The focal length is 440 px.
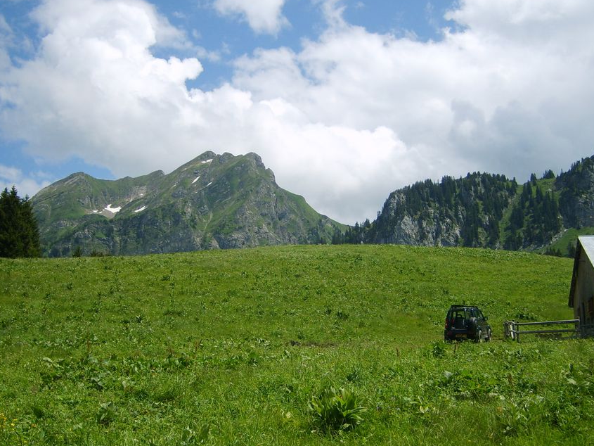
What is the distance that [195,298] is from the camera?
3652 centimetres

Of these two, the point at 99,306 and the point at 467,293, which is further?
the point at 467,293

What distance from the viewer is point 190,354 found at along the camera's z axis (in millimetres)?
17247

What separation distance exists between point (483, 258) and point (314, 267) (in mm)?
24537

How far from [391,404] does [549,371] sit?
529 cm

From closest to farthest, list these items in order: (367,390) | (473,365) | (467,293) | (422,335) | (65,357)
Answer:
(367,390)
(473,365)
(65,357)
(422,335)
(467,293)

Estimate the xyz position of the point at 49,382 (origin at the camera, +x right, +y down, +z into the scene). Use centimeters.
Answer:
(-699, 451, 1270)

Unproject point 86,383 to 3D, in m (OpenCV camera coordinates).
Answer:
(-5.87, 4.49, 12.50)

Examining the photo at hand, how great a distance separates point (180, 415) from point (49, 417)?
9.07 ft

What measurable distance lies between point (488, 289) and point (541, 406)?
3668cm

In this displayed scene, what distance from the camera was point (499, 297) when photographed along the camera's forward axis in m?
40.9

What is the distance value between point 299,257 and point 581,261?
30.1 meters

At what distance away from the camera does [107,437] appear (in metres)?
8.49

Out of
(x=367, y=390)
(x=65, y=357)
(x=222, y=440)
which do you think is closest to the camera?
(x=222, y=440)

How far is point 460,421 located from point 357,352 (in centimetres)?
1014

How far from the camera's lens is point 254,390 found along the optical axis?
476 inches

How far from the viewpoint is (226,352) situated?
61.7 ft

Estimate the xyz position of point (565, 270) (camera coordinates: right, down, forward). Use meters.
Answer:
(32.09, 5.71, 52.18)

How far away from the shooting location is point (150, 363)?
15279 mm

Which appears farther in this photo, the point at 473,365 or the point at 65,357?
the point at 65,357

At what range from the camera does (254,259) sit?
2038 inches

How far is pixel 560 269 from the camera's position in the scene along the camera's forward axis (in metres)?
52.7
